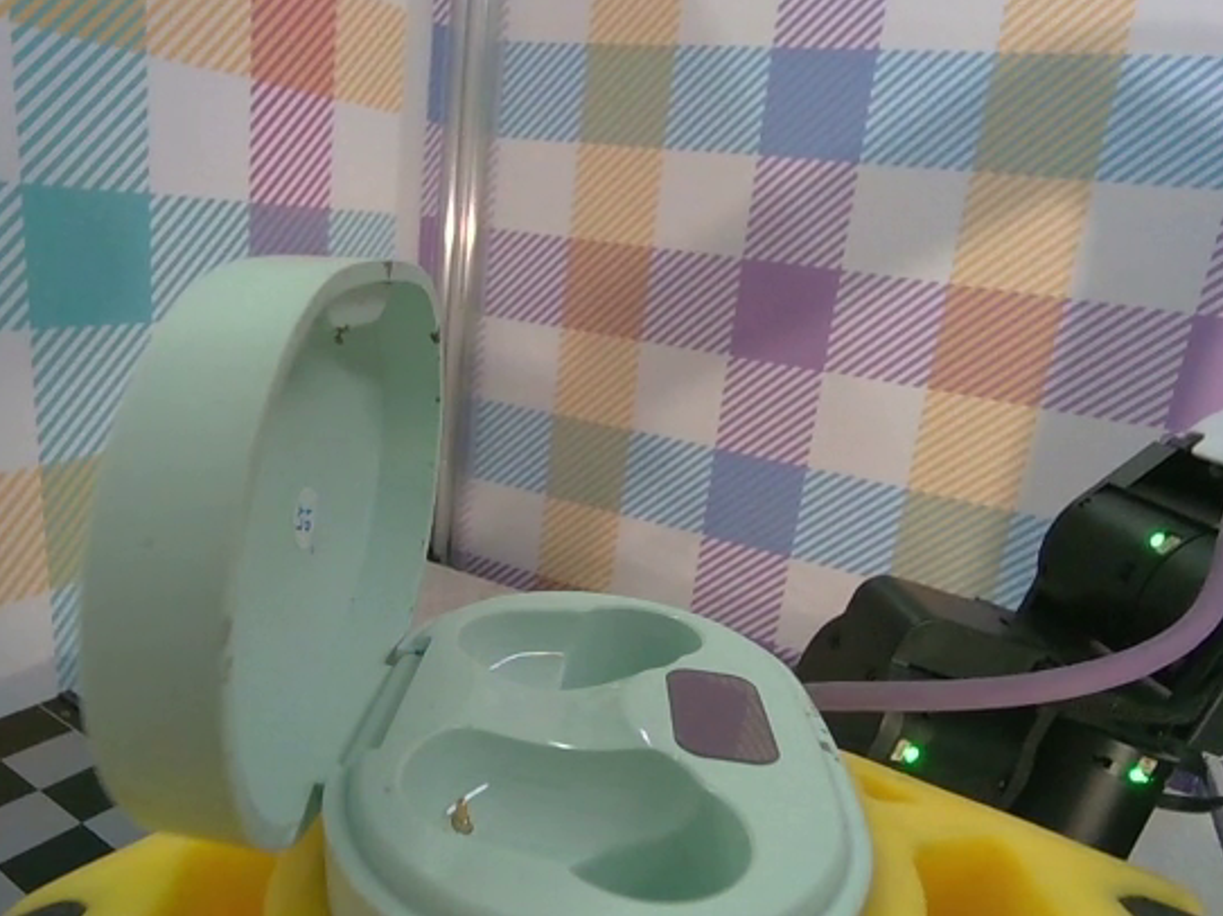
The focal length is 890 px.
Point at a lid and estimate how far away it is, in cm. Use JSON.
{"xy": [183, 587], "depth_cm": 5.8}
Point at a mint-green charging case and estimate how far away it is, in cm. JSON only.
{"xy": [585, 802], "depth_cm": 7.9}
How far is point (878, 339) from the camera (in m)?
0.759
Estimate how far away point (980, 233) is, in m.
0.708
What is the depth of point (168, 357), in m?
0.063
